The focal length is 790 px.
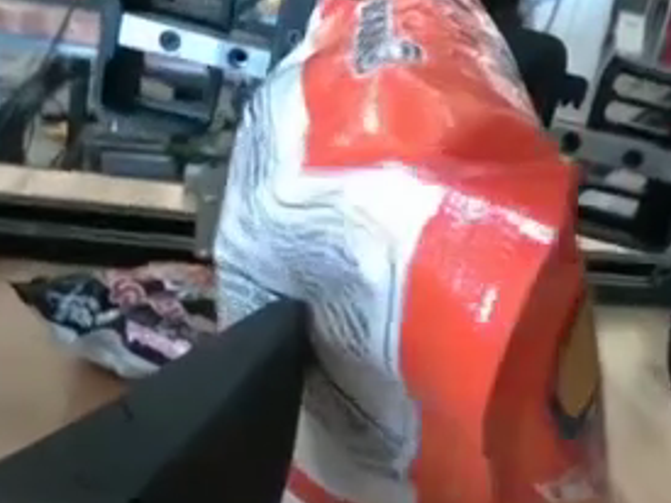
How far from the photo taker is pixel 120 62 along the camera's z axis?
236mm

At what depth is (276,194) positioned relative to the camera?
0.362 feet

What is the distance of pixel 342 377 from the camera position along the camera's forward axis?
0.10 meters

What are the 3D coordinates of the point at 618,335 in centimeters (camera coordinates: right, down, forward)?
(22.1, 6.6, 59.9)

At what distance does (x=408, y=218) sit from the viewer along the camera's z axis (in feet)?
0.32

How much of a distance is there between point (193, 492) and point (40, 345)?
446 mm

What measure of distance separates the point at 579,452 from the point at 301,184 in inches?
1.96

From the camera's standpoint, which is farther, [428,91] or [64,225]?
[64,225]

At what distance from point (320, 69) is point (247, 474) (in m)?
0.06

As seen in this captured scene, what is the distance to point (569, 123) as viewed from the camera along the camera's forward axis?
0.23 m

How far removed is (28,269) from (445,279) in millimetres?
520

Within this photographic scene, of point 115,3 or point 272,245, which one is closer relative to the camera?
point 272,245

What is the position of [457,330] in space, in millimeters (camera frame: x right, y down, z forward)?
(14, 9, 91)

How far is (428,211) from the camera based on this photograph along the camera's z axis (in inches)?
3.76

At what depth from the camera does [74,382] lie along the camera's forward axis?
457 mm

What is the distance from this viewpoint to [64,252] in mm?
585

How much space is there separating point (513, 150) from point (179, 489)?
5.6 centimetres

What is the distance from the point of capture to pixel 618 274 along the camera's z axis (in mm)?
666

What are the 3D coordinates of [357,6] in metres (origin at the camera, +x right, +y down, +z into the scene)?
(0.004, -0.038, 0.121)

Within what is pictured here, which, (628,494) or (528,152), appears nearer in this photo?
(528,152)

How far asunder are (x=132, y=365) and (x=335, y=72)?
0.34m

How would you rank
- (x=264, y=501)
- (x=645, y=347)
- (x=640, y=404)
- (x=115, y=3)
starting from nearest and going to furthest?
1. (x=264, y=501)
2. (x=115, y=3)
3. (x=640, y=404)
4. (x=645, y=347)

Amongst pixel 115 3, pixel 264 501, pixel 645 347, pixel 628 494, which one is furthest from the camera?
pixel 645 347
